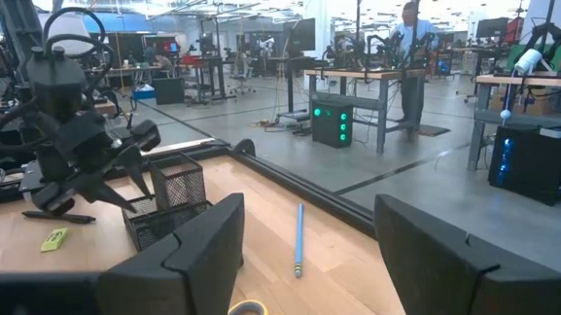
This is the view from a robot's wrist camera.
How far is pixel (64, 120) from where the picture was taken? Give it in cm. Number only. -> 43.0
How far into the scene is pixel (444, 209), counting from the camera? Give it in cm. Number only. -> 220.1
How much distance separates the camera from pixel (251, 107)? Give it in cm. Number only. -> 516.6
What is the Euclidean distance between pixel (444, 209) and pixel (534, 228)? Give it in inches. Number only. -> 20.1
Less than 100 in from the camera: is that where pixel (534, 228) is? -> yes
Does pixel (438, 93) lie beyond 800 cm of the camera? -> no
